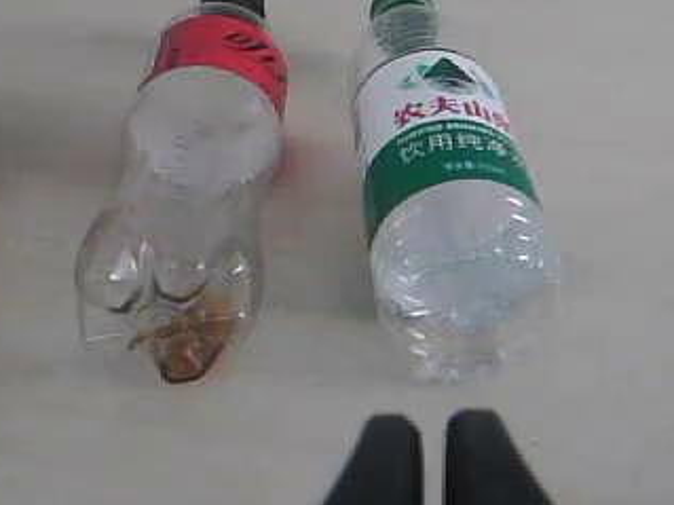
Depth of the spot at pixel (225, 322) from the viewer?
~0.363 meters.
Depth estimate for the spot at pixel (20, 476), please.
~0.348 meters.
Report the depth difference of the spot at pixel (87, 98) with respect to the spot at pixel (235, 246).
~0.157 meters.
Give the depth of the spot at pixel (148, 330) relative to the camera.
~0.361 meters.
